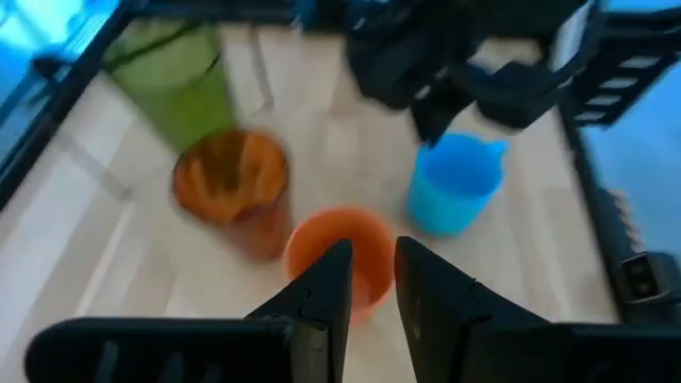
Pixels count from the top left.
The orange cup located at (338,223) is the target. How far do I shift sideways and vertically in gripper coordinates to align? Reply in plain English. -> In the tool frame, pointing the fingers straight at the orange cup located at (338,223) calls for a shift of 14mm left and 58mm down.
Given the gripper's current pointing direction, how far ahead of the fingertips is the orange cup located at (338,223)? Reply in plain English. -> Along where the gripper points, the separation between its tips and the orange cup located at (338,223) is 149mm.
